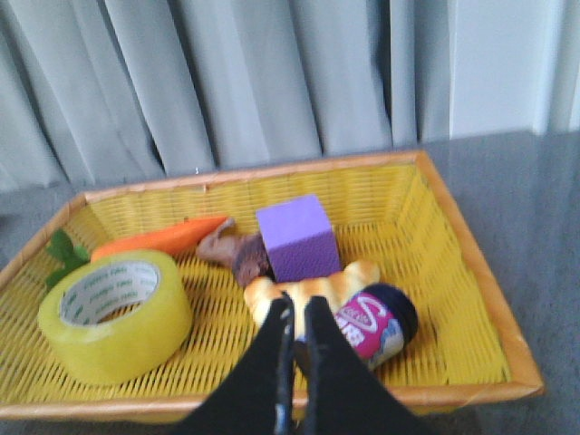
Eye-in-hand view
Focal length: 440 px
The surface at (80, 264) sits 0.437 metres from the camera.
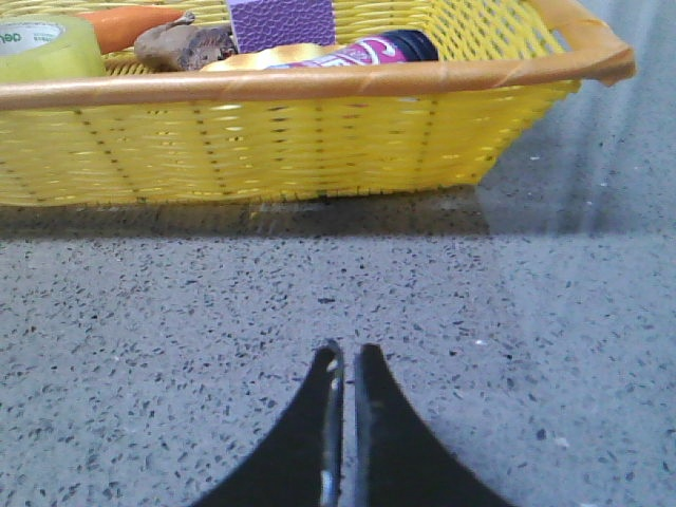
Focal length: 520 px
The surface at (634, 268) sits 0.198 metres from the camera.
